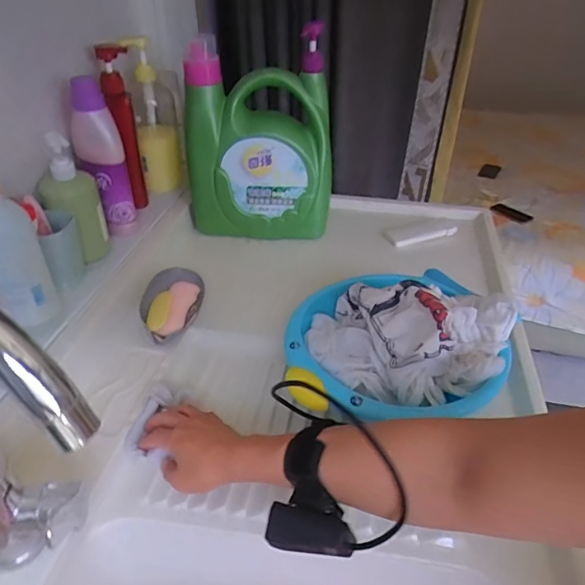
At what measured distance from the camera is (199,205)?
34.04 inches

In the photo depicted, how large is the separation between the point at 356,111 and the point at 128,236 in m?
0.677

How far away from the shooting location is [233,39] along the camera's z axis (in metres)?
1.049

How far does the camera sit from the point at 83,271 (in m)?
0.680

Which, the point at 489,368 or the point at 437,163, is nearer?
the point at 489,368

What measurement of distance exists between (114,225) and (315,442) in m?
0.530

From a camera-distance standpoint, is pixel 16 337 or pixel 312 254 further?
pixel 312 254

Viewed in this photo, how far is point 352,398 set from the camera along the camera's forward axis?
18.29 inches

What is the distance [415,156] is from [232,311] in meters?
0.780

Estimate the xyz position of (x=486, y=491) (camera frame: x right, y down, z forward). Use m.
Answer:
(0.120, 0.123, 0.289)

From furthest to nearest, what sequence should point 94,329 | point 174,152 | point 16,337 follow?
point 174,152, point 94,329, point 16,337

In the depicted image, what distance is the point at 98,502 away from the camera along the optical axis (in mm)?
476

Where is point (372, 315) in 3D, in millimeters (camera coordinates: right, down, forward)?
(89, 25, 516)

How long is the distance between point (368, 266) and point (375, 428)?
60.4 cm

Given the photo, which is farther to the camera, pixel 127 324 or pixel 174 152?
pixel 174 152

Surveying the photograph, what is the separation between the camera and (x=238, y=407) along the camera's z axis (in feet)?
1.998

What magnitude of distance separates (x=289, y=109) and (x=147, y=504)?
2.882 feet

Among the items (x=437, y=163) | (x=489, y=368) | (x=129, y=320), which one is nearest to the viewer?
(x=489, y=368)

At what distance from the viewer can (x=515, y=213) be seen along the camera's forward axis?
2.200 m

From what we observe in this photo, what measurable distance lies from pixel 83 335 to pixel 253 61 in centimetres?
72.9

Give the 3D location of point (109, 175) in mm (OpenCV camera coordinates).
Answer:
(-281, -180, 716)

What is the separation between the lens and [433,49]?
116.9cm

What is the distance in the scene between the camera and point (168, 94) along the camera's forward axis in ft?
2.820
